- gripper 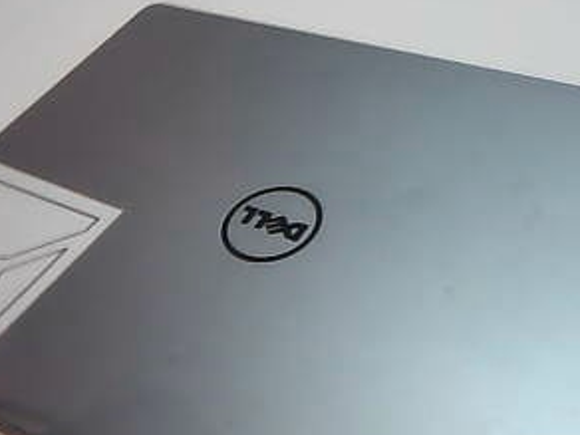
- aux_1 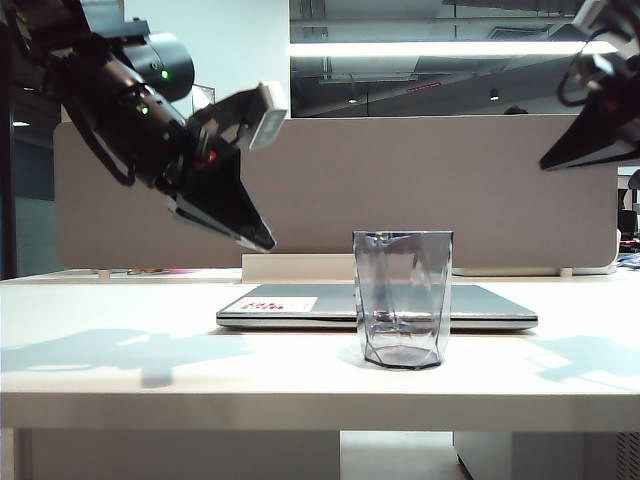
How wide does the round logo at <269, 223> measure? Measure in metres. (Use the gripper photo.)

Around 0.040 m across.

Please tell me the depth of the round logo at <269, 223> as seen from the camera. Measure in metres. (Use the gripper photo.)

Approximately 0.347 m.

